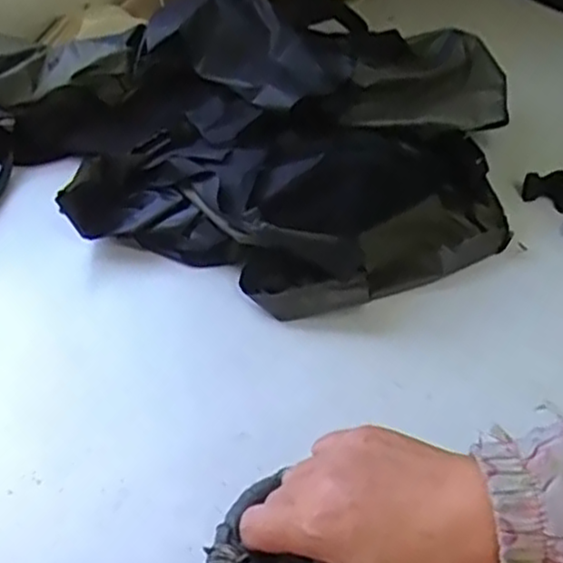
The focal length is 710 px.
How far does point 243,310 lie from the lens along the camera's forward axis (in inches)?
24.24

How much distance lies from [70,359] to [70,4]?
21.62 inches

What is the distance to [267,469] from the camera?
20.61 inches

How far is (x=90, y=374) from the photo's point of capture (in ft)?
1.91

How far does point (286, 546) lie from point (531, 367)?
33.9 cm

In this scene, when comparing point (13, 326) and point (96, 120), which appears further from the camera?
point (96, 120)

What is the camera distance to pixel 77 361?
1.937 feet

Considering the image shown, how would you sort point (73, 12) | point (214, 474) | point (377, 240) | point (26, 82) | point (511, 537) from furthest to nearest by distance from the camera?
point (73, 12) > point (26, 82) > point (377, 240) > point (214, 474) > point (511, 537)

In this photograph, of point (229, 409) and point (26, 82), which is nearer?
point (229, 409)

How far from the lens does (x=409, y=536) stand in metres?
0.32

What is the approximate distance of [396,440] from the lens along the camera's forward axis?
36.2 cm

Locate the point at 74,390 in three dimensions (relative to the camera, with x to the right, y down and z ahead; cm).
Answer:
(-17.0, 8.9, 57.3)

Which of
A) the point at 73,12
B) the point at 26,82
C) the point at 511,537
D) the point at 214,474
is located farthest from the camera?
the point at 73,12

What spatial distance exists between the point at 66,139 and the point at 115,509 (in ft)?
1.43

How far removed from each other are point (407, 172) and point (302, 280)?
15.6 cm

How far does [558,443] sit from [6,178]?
2.059ft

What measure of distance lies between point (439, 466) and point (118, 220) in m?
0.43

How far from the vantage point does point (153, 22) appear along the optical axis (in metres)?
0.75

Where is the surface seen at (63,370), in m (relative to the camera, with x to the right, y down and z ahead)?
(-0.183, 0.074, 0.585)

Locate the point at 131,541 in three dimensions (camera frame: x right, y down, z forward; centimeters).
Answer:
(-10.5, 18.1, 48.8)

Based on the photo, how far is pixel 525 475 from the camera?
320mm

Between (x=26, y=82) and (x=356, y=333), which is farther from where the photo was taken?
(x=26, y=82)

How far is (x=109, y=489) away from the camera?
0.52 m
